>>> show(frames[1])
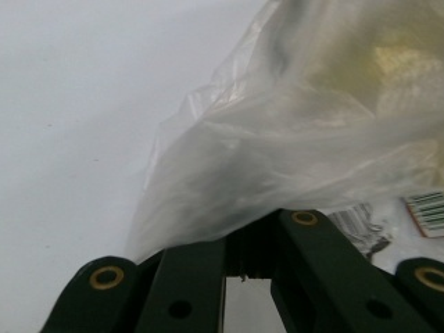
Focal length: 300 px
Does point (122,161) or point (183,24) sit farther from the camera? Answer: Point (183,24).
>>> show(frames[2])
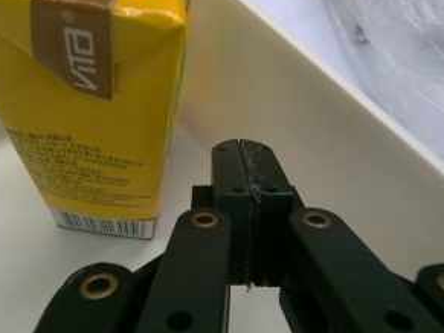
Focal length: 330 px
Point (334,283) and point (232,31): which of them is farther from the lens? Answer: Point (232,31).
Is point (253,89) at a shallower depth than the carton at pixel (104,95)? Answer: No.
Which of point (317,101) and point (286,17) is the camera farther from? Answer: Point (286,17).
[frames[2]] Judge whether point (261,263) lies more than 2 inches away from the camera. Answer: Yes.
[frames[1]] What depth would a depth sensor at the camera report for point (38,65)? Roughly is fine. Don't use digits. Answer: Five inches.
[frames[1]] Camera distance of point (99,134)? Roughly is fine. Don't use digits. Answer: Five inches.
